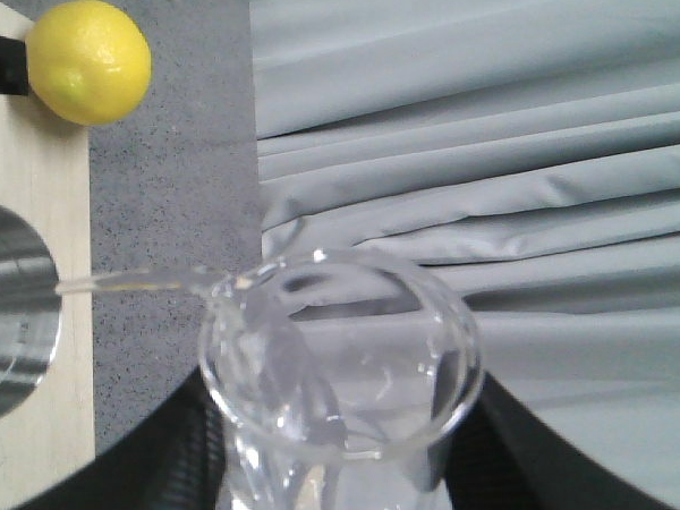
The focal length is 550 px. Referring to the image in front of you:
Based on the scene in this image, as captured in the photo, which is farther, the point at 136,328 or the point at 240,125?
the point at 240,125

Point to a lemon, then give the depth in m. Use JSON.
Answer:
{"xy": [87, 61], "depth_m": 0.291}

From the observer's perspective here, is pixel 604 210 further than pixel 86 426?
Yes

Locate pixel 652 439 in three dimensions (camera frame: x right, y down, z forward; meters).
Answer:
(0.337, 0.198, 0.606)

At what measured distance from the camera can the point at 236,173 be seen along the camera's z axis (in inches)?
25.09

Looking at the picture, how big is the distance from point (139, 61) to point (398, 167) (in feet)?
1.225

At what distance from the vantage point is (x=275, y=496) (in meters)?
0.100

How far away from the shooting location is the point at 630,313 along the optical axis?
58.4 centimetres

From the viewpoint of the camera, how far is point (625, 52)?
617 mm

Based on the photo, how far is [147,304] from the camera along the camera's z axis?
44.9 centimetres

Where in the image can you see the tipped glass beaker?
(339, 371)

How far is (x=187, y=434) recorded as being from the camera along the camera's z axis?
0.278 ft

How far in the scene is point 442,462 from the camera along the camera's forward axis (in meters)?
0.104

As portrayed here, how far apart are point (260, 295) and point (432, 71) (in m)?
0.605

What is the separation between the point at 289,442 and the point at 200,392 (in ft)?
0.070

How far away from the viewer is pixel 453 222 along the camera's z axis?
62.3cm

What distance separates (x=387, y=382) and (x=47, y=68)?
263 millimetres

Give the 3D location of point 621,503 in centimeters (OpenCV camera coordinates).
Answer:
(3.4, 3.0, 6.7)
